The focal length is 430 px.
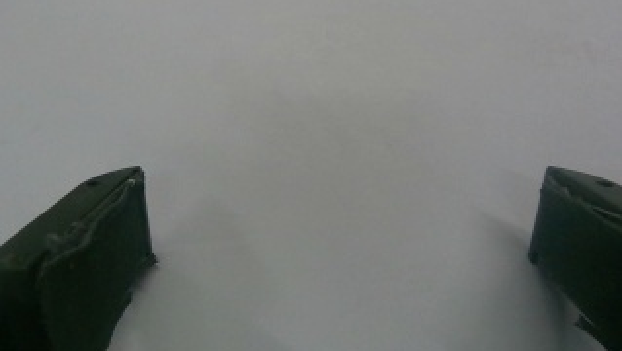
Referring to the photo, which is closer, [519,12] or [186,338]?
[186,338]

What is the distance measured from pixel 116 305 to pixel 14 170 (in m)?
0.07

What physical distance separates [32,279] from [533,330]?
0.10m

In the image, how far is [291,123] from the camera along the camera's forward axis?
0.406 feet

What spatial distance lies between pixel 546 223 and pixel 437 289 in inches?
1.18

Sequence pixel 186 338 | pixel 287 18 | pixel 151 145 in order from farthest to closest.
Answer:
1. pixel 287 18
2. pixel 151 145
3. pixel 186 338

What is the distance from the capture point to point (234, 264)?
0.340ft

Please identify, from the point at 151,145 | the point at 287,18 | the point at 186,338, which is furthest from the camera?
the point at 287,18

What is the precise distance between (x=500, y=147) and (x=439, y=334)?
0.06 m

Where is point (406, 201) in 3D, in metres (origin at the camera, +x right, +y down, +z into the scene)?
(0.025, 0.007, 0.113)

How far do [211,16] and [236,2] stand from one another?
11 mm

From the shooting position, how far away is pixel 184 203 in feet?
0.37

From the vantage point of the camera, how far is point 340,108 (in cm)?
12.6

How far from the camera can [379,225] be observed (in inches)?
4.35

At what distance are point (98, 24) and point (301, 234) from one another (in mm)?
110

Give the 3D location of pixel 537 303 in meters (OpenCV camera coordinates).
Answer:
(0.055, 0.031, 0.104)

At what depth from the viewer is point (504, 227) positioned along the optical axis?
110mm

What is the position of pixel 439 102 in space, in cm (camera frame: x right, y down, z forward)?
(3.9, -2.2, 12.8)

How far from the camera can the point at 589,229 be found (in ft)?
0.24

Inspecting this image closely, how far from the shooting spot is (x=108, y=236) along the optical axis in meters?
0.07

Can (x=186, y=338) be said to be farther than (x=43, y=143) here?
No

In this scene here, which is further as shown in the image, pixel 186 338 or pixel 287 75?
pixel 287 75

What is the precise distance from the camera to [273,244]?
10.6cm
